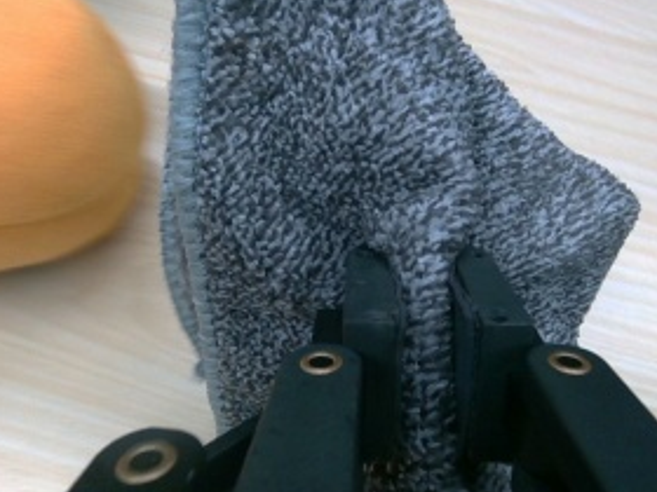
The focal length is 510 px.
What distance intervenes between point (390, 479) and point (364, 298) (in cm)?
3.3

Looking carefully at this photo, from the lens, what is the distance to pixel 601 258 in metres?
0.127

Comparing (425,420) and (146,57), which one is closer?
(425,420)

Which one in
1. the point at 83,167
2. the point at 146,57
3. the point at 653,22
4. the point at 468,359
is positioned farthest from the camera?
the point at 653,22

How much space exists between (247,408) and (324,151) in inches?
2.32

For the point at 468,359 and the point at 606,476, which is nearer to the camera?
the point at 606,476

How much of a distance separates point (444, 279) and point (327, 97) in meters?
0.041

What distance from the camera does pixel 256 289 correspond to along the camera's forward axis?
10.6 centimetres

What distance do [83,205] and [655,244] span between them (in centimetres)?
23.0

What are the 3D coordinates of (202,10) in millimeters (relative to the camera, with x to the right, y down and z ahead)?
(-22, -41, 90)

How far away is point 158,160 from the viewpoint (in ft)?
0.750

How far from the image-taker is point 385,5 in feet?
0.326

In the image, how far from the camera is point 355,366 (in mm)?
71

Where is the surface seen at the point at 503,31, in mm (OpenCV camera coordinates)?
(99, -122, 281)

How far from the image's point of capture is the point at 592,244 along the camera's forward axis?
122 mm

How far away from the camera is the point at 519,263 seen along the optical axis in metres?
0.119

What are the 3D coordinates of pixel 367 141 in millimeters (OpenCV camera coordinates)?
(8, -20, 98)

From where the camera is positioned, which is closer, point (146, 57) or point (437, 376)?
point (437, 376)

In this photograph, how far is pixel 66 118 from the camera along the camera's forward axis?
159mm

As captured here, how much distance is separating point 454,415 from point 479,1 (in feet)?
0.916

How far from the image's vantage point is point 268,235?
4.00 inches

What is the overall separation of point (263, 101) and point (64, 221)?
4.33 inches

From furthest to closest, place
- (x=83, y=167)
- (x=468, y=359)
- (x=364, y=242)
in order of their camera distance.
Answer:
(x=83, y=167), (x=364, y=242), (x=468, y=359)
